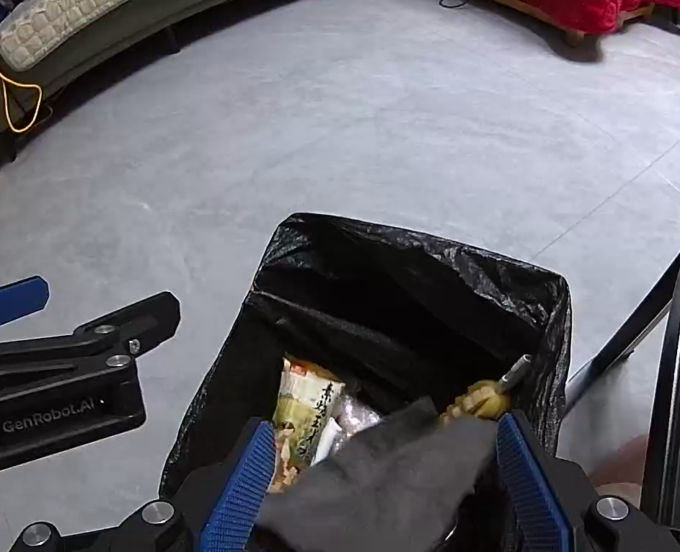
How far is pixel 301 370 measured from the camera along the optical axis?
1.590ft

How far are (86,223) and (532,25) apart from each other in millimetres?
1388

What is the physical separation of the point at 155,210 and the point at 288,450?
2.050 feet

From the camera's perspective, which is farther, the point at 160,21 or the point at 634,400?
the point at 160,21

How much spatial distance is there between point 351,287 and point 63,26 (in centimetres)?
116.3

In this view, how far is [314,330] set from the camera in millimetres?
481

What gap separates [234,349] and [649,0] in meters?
1.76

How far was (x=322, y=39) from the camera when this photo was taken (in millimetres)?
1192

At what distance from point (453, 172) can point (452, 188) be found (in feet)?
0.14

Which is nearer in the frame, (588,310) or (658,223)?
(588,310)

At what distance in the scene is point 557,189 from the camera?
765mm

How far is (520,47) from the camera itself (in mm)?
1081

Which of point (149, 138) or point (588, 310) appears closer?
point (588, 310)

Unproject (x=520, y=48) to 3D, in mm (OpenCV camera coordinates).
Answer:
(498, -669, 1081)

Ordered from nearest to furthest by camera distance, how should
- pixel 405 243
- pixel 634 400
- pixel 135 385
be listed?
pixel 135 385 < pixel 405 243 < pixel 634 400

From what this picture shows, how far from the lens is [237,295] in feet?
2.34

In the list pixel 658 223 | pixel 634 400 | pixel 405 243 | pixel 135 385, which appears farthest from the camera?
pixel 658 223

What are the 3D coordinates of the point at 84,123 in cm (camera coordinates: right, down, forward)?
(-79.2, -47.8, 114.4)

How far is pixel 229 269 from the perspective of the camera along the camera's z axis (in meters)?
0.75

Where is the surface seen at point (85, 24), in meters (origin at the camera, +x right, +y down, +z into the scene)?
(-0.745, -0.730, 0.970)

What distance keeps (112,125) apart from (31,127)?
1.442 ft

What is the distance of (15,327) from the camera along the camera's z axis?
75.0cm

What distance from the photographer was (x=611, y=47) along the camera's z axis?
109.2 cm
